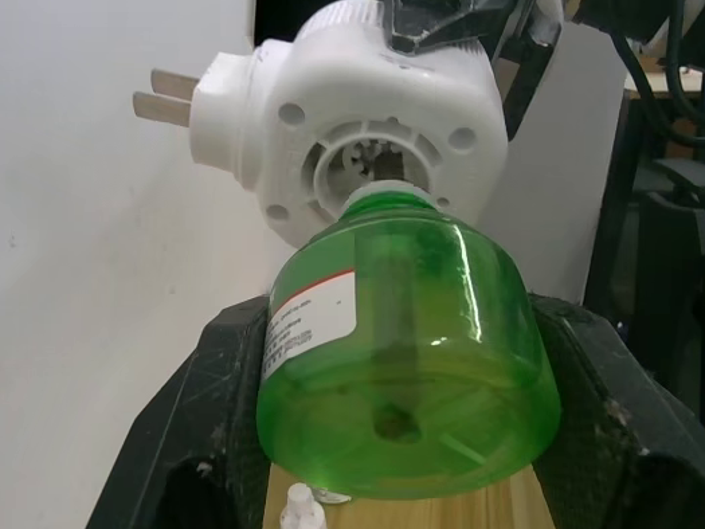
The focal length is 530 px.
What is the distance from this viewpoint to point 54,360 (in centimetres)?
26.5

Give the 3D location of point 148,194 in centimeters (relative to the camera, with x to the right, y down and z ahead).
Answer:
(-13.2, -4.6, 34.3)

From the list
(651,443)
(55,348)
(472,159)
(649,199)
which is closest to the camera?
(651,443)

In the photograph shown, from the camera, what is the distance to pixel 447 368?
2.44 inches

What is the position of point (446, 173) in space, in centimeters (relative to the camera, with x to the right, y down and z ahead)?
(2.0, -1.9, 11.1)

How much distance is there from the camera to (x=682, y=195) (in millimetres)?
868

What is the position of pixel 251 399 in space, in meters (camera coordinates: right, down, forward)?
(-0.013, 0.018, 0.071)

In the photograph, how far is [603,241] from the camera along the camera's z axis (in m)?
1.020

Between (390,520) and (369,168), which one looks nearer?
(369,168)

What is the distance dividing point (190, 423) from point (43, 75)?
0.257m

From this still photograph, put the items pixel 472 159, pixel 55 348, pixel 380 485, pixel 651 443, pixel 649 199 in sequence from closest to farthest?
pixel 651 443, pixel 380 485, pixel 472 159, pixel 55 348, pixel 649 199

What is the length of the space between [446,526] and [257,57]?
297mm

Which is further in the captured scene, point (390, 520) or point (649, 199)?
point (649, 199)

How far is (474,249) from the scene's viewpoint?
0.073 metres

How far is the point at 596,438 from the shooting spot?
64mm

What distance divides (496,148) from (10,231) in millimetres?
225

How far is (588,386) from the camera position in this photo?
0.066 meters

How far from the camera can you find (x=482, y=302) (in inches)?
2.65

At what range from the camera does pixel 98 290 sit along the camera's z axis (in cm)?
29.8

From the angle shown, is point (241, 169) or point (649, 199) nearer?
point (241, 169)

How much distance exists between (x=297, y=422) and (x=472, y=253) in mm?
32
